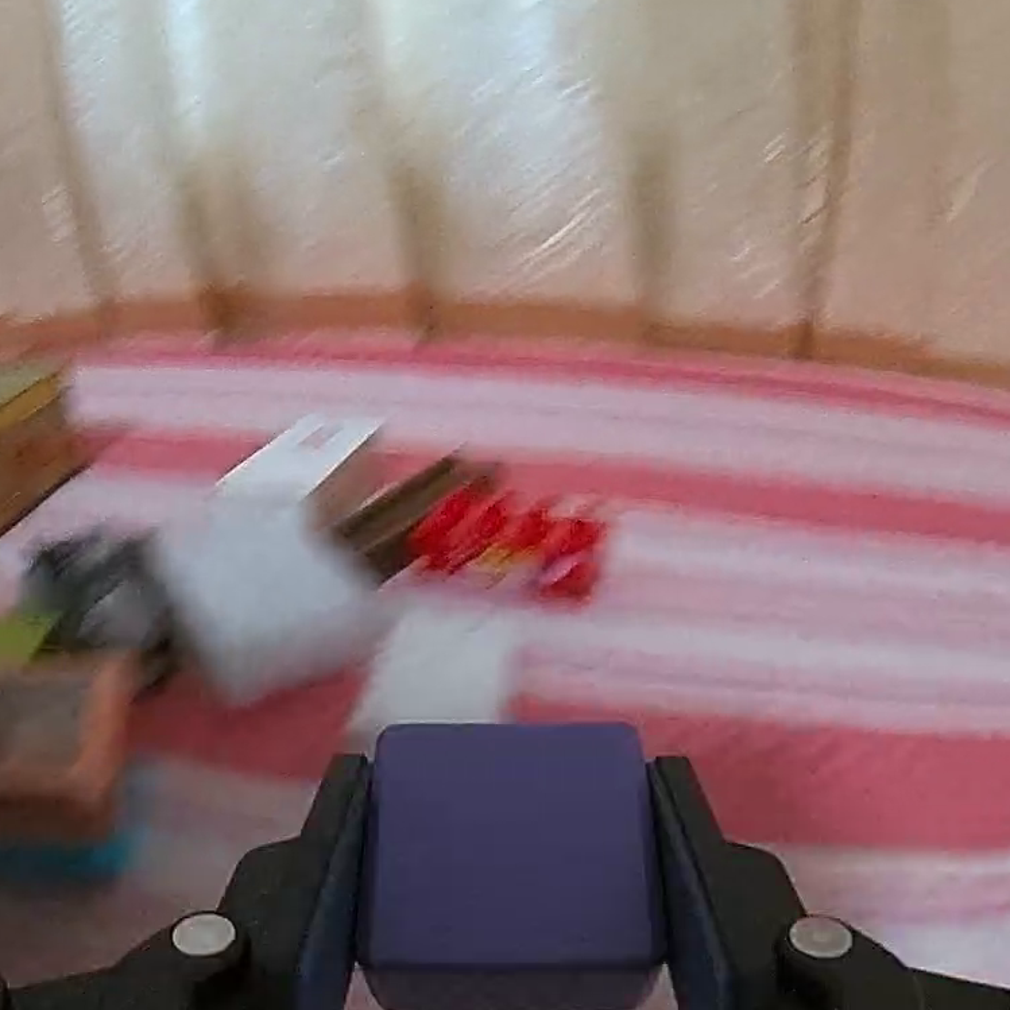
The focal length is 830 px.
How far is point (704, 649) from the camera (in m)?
0.26
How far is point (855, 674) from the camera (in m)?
0.25
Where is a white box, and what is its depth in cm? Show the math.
Pixel: (318, 465)
Opposite edges: (236, 466), (378, 474)
Apparent size = √((378 - 236)² + (474 - 466)²) = 142 px
True size ≈ 5.9 cm
Depth = focal length × true size / apparent size = 830 × 5.9 / 142 = 34.5 cm
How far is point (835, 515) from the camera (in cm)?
34.3
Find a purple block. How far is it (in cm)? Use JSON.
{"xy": [513, 873], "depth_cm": 10.0}
